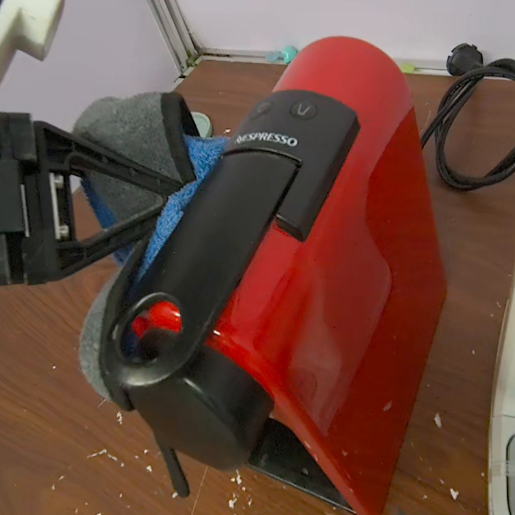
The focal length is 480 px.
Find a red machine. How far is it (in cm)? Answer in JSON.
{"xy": [268, 339], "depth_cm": 17.7}
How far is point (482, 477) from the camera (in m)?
0.296
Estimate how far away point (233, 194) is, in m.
0.199
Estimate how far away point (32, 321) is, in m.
0.536
